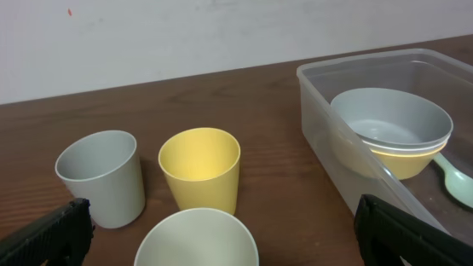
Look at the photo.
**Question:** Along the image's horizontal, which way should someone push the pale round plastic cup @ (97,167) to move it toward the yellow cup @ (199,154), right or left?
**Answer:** right

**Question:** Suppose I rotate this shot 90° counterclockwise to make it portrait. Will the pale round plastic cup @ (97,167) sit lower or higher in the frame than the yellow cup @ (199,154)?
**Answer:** lower

